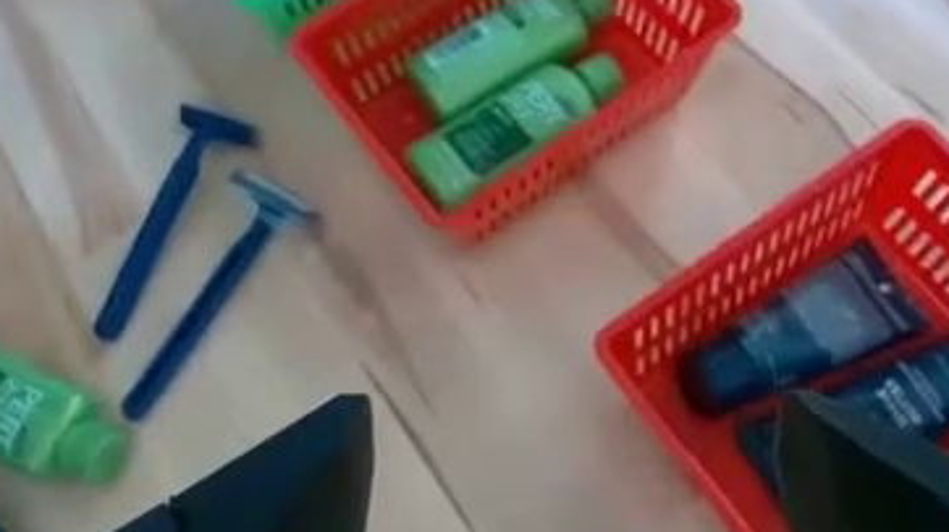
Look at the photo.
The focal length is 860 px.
**Question:** Swinging the camera right or left would put the green tube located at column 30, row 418 farther from the centre of view. Which is it?
**Answer:** right

**Question:** Of the gripper's left or right sides in the wrist camera view, which one lacks the green tube?
**Answer:** right

